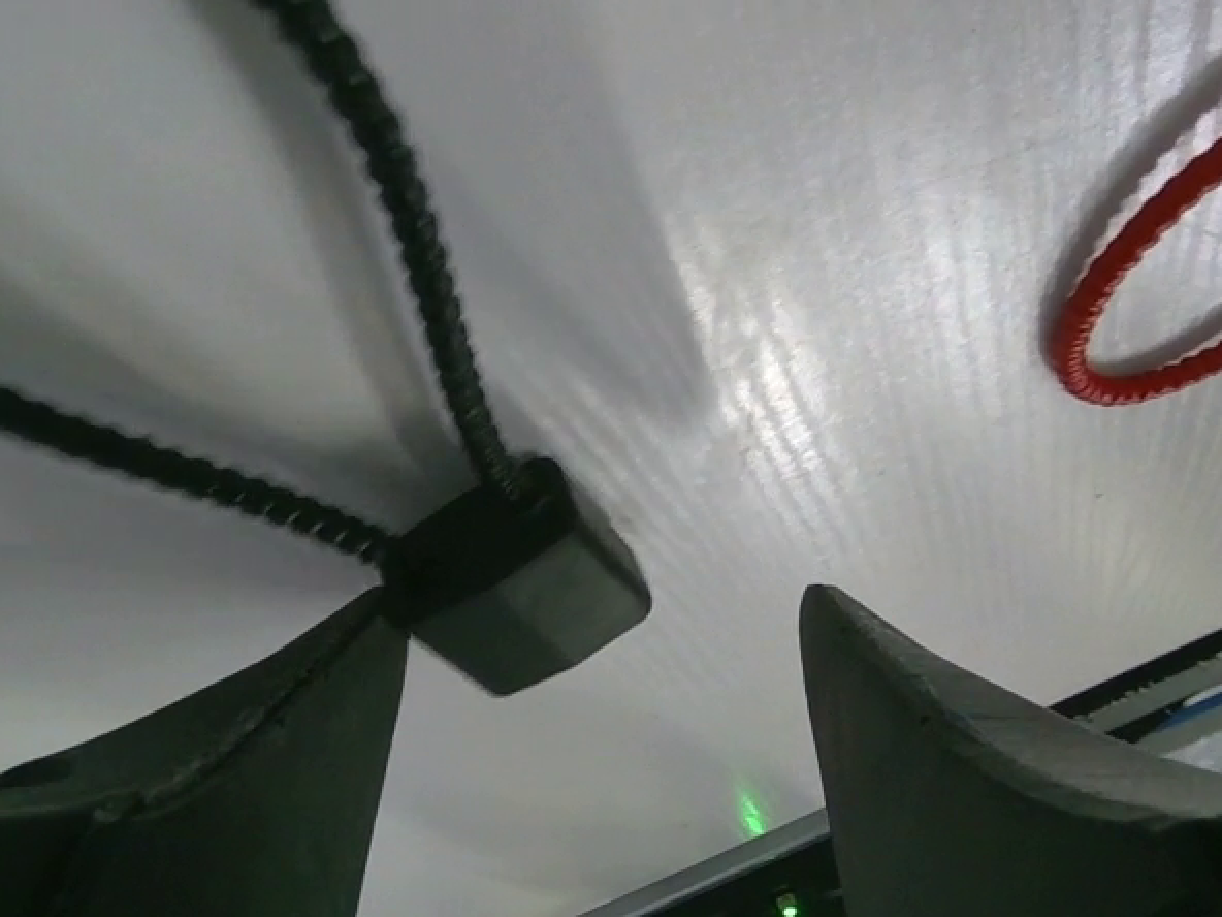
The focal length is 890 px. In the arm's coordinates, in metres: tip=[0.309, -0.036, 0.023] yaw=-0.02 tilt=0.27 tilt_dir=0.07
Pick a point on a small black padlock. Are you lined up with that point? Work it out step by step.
Small black padlock: pixel (517, 585)
Going straight down, the gripper lands at: (602, 598)
Error right in the image ≈ -0.014 m
Error up in the image ≈ 0.014 m
Image right, in the arm's axes = (cos(yaw), sin(yaw)) = (cos(-0.02), sin(-0.02)) = (1.000, -0.020)
Image up, in the arm's axes = (-sin(yaw), cos(yaw)) = (0.020, 1.000)
Move = error right × image right + error up × image up = -0.014 × (1.000, -0.020) + 0.014 × (0.020, 1.000) = (-0.014, 0.014) m
Goal = tip + move = (0.309, -0.036) + (-0.014, 0.014) = (0.295, -0.022) m
Distance to move = √((-0.014)² + 0.014²) = 0.01980 m
Lined up (within 0.02 m)? 0.01980 < 0.02, so yes
